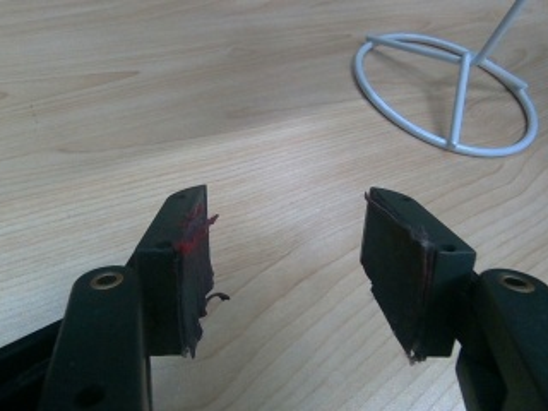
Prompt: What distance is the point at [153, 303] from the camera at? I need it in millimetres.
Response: Around 75mm.

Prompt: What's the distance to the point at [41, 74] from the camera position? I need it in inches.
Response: The point at [41, 74] sits about 8.0in away.

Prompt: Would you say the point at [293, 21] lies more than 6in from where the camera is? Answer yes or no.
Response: Yes.

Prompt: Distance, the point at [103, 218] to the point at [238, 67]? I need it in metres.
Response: Just about 0.141m.

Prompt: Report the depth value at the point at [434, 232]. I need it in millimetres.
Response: About 81mm.

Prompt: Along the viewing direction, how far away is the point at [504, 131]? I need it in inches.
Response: The point at [504, 131] sits about 10.5in away.

